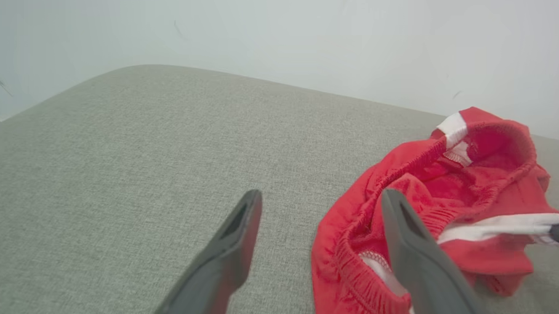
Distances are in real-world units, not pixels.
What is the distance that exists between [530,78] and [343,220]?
61.7cm

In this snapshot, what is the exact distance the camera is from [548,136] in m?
0.592

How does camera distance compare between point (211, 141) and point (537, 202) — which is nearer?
point (537, 202)

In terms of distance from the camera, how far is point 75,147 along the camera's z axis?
0.280 m

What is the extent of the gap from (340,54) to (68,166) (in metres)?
0.496

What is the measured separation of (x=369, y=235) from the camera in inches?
7.07

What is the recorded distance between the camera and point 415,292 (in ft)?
0.233

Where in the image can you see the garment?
[465,203]

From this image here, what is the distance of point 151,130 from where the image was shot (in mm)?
307

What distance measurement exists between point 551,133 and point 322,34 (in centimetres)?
54.7

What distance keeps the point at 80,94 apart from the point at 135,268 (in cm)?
28.5

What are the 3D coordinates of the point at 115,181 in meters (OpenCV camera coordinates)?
(-0.126, 0.020, 0.244)

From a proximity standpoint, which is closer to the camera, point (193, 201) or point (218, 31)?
point (193, 201)

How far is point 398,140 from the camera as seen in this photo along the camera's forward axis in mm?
332

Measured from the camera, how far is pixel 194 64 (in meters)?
0.659

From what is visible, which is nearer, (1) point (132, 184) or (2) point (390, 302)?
(2) point (390, 302)

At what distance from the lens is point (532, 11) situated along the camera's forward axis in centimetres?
50.3

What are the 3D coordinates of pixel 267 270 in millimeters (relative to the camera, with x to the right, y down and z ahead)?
(-8, 73, 188)
